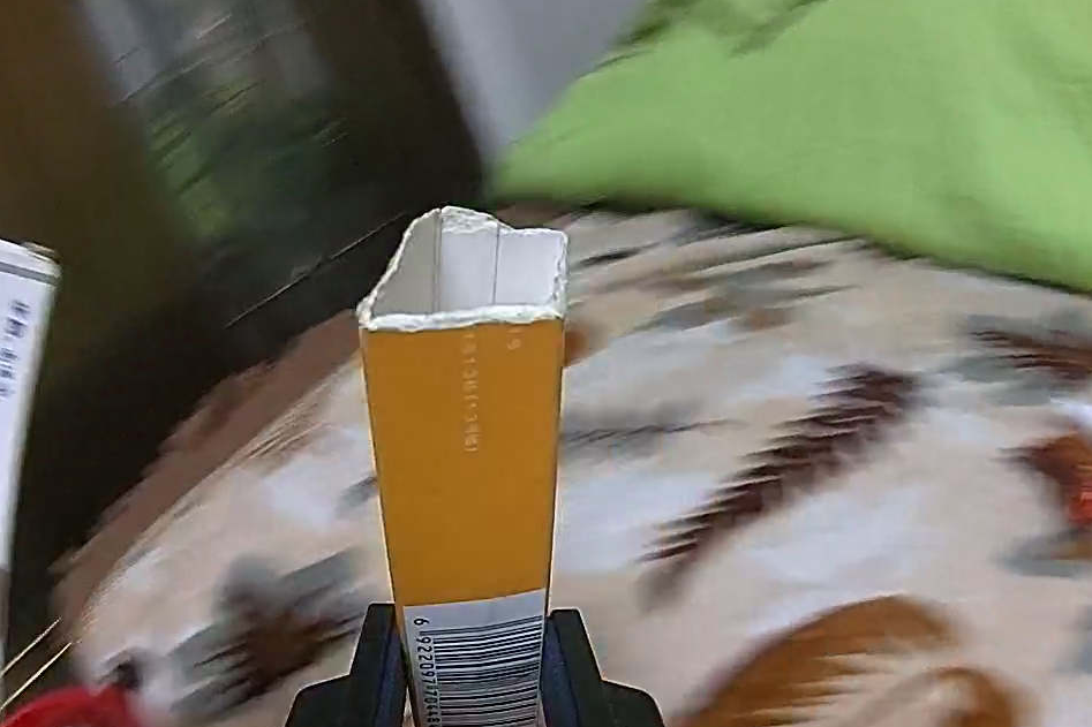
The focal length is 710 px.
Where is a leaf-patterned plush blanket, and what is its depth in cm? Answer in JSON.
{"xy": [834, 529], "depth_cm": 30.8}
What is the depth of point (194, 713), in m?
0.360
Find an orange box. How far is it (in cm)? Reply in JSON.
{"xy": [462, 320], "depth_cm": 7.8}
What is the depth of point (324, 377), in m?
0.631
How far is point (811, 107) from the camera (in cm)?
51.3
